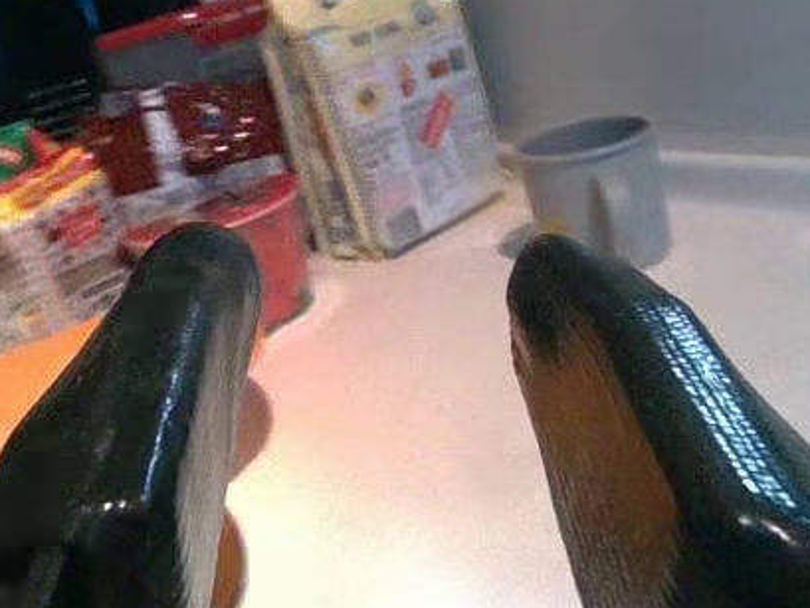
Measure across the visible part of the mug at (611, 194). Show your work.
Real size ≈ 7.6 cm
Endpoints: (533, 218), (664, 179)
Apparent size = √((664 - 533)² + (218 - 179)²) = 137 px
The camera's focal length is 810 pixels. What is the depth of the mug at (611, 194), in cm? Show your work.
Distance from the camera = focal length · real size / apparent size = 810 · 7.6 / 137 = 44.9 cm
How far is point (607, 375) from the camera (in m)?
0.07
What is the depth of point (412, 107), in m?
0.59
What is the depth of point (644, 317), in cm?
7.3
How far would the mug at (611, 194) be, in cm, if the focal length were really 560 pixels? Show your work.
Distance from the camera = focal length · real size / apparent size = 560 · 7.6 / 137 = 31.1 cm
